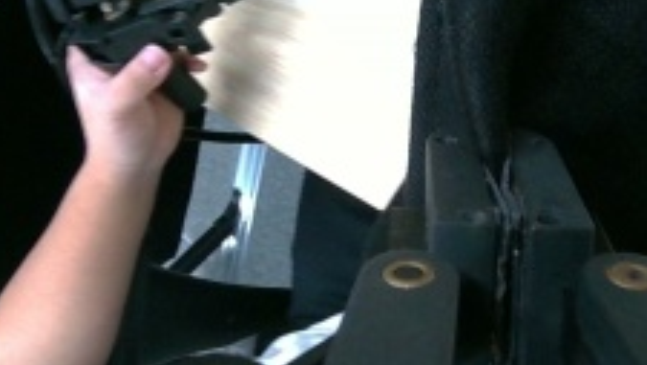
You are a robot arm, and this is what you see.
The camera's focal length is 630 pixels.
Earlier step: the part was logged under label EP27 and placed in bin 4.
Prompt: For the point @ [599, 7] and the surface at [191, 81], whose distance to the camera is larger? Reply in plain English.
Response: Looks like the surface at [191, 81].

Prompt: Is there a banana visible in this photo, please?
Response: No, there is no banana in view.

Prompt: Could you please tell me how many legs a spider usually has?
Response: Eight legs

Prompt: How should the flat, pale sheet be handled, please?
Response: Gently by its edges, without bending it.

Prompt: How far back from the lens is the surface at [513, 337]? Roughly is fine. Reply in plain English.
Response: 8 cm or so.

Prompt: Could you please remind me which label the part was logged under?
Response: EP27

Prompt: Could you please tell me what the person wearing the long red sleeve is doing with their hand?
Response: Holding a dark object, but the forearm is bare.

